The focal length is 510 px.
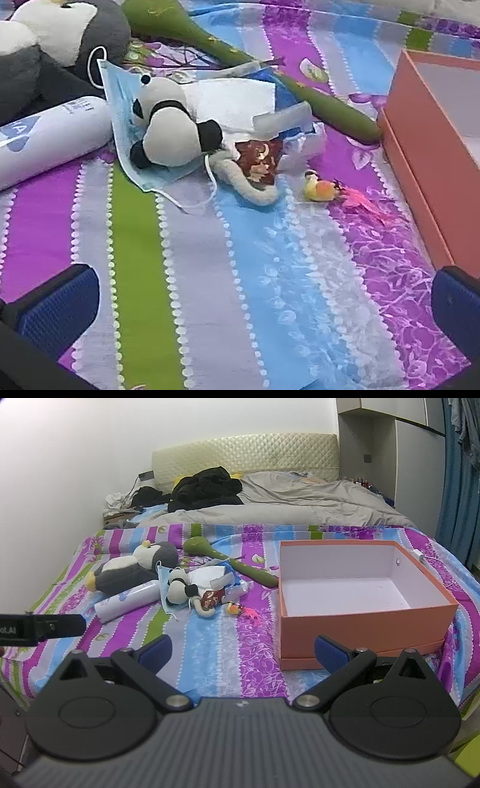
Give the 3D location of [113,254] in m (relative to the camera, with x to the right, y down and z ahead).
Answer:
(-0.111, 0.053, 0.440)

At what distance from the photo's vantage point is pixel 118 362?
1.186ft

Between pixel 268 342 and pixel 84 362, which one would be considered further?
pixel 268 342

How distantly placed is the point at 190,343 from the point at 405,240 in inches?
8.89

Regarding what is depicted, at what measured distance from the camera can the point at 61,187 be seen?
496 mm

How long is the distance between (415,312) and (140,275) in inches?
9.43

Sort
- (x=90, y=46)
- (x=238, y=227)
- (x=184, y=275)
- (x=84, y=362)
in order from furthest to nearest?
(x=90, y=46) → (x=238, y=227) → (x=184, y=275) → (x=84, y=362)

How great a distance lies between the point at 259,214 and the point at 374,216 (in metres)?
0.117

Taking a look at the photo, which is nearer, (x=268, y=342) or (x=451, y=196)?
(x=268, y=342)

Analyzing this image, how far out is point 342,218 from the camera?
51.1 cm

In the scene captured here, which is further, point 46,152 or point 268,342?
point 46,152

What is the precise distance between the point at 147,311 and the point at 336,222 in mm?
206

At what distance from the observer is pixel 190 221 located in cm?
48.2

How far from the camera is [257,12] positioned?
79.4 centimetres

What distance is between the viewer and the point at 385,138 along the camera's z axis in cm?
61.8

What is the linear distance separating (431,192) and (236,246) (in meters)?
0.204

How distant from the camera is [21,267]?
0.410m

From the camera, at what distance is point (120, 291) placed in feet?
1.353

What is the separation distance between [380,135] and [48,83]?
15.93 inches

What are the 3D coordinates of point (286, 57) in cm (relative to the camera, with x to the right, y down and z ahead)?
(6.8, -20.4, 74.1)

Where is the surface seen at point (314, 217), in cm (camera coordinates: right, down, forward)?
(7.3, 2.2, 50.5)

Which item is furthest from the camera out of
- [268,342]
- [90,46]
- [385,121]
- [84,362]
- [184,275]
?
[385,121]

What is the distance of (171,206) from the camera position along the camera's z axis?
1.633 ft
